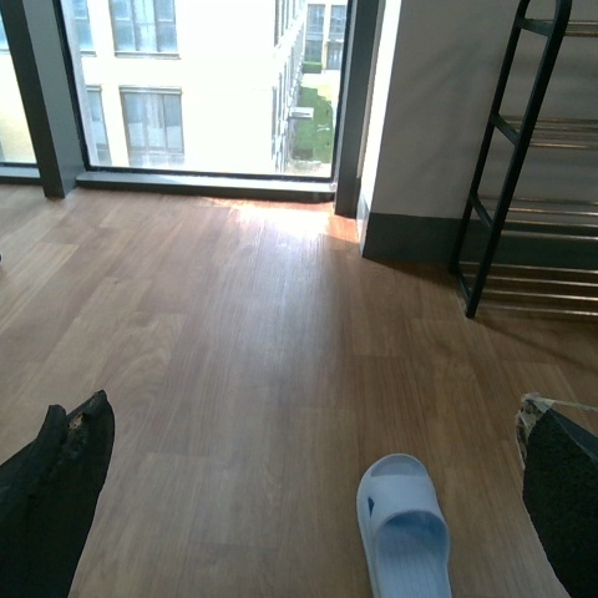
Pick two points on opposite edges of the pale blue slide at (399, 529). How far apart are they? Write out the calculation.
True span ≈ 9.2 cm
Endpoints: (363, 537), (443, 521)
Span in pixels = sqrt((443 - 363)^2 + (537 - 521)^2) = 82 px
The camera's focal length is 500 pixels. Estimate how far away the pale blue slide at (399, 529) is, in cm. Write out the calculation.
Depth = focal length * true span / span in pixels = 500 * 9.2 / 82 = 56.1 cm
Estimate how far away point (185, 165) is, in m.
1.68
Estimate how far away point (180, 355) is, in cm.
87.1
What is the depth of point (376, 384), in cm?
81.4
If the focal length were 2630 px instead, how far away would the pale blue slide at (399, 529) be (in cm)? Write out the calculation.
Depth = focal length * true span / span in pixels = 2630 * 9.2 / 82 = 295.1 cm
